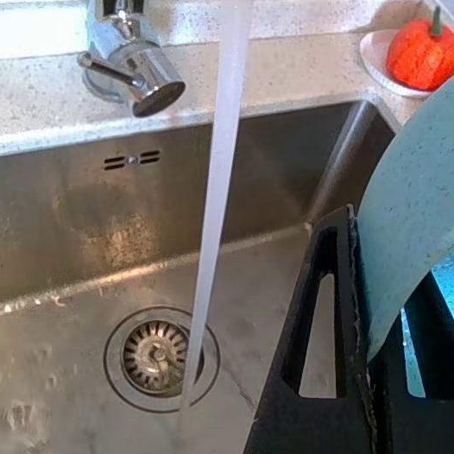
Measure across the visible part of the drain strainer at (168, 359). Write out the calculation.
True size ~ 11.9 cm
Endpoints: (104, 359), (218, 359)
Apparent size = 218 - 104 = 114 px
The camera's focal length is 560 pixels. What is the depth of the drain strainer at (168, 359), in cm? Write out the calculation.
Depth = focal length * true size / apparent size = 560 * 11.9 / 114 = 58.5 cm
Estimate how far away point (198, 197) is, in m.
0.60
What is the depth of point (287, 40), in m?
0.63
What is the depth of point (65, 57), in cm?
50.0
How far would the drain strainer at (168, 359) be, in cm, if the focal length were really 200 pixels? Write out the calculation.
Depth = focal length * true size / apparent size = 200 * 11.9 / 114 = 20.9 cm
